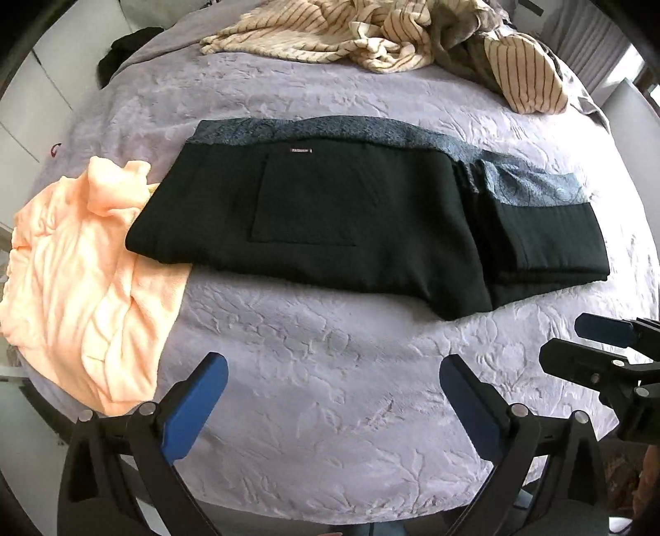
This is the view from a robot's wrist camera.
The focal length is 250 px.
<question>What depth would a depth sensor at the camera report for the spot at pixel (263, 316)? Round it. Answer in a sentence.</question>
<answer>The camera is separated from the spot at pixel (263, 316) by 20 centimeters.</answer>
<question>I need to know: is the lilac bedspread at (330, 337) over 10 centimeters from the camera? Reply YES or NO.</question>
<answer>YES</answer>
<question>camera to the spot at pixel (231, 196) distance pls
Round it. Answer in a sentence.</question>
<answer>The picture puts the spot at pixel (231, 196) at a depth of 22 centimeters.</answer>
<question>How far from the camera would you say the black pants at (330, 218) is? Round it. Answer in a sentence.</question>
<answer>Seen from the camera, the black pants at (330, 218) lie at a depth of 22 centimeters.</answer>
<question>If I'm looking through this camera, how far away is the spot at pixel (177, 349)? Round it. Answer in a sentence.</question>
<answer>Seen from the camera, the spot at pixel (177, 349) lies at a depth of 19 centimeters.</answer>
